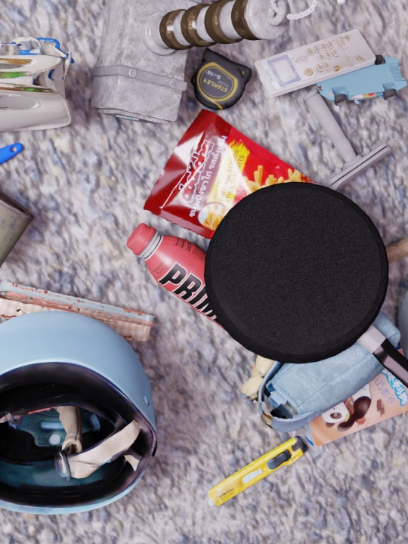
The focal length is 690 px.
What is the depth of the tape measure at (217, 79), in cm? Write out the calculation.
Edge pixels: (230, 59), (206, 108)
True size across the line of sight ≈ 6.2 cm
Size in the image = √((230 − 206)² + (108 − 59)²) = 55 px
Distance from the camera = focal length × true size ÷ size in the image = 690 × 6.2 ÷ 55 = 77.8 cm
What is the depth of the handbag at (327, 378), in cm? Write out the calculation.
Edge pixels: (260, 406), (400, 338)
True size across the line of sight ≈ 18.4 cm
Size in the image = √((400 − 260)² + (406 − 338)²) = 156 px
Distance from the camera = focal length × true size ÷ size in the image = 690 × 18.4 ÷ 156 = 81.4 cm
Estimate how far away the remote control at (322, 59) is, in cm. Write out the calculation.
Edge pixels: (260, 80), (369, 45)
True size across the line of sight ≈ 13.4 cm
Size in the image = √((369 − 260)² + (80 − 45)²) = 114 px
Distance from the camera = focal length × true size ÷ size in the image = 690 × 13.4 ÷ 114 = 81.1 cm
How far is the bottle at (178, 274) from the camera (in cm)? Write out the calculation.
Edge pixels: (140, 224), (218, 325)
True size across the line of sight ≈ 15.1 cm
Size in the image = √((218 − 140)² + (325 − 224)²) = 128 px
Distance from the camera = focal length × true size ÷ size in the image = 690 × 15.1 ÷ 128 = 81.4 cm
